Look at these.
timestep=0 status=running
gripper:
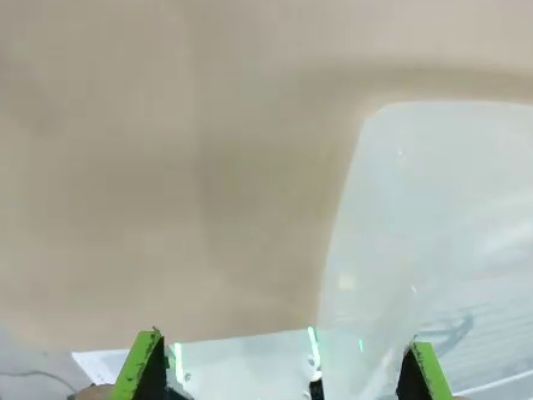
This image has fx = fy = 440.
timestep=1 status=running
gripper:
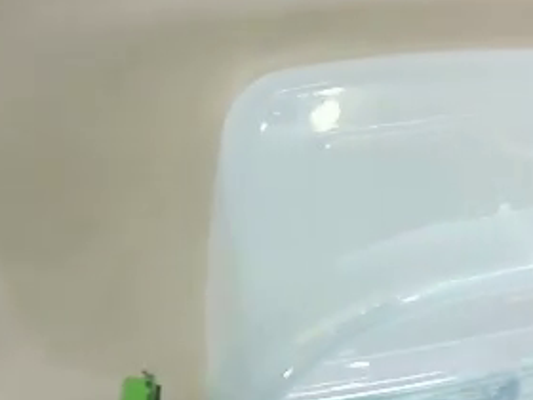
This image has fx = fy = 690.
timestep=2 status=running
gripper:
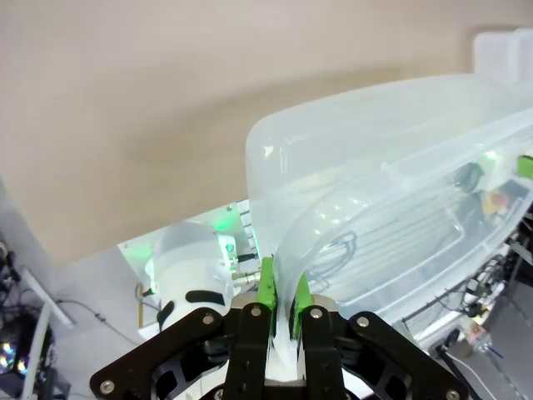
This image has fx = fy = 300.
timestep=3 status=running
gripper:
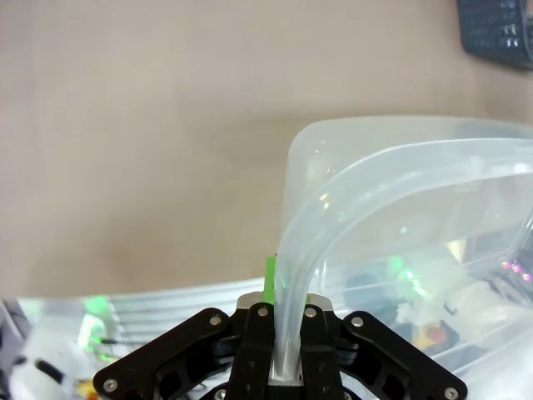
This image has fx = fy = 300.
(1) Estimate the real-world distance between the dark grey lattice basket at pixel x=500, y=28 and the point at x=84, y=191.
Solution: 560 mm
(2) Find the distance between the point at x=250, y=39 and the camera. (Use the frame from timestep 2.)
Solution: 307 mm
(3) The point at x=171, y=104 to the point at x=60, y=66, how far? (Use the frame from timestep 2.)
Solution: 143 mm
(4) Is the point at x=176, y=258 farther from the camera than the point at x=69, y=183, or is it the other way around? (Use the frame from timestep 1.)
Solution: the point at x=176, y=258
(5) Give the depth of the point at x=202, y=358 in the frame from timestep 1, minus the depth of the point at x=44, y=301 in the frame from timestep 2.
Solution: -1114 mm
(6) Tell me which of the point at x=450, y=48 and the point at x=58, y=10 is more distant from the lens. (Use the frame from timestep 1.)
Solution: the point at x=450, y=48
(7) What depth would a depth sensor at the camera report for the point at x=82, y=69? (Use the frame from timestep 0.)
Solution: 157 mm
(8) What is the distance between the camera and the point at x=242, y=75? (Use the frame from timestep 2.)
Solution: 325 mm
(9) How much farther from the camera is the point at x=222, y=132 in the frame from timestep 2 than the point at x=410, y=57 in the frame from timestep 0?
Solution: 175 mm
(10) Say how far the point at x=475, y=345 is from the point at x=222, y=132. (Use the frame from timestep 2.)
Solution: 1156 mm
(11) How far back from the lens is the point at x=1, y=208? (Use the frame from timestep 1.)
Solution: 192 mm
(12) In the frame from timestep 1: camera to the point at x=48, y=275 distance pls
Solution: 213 mm
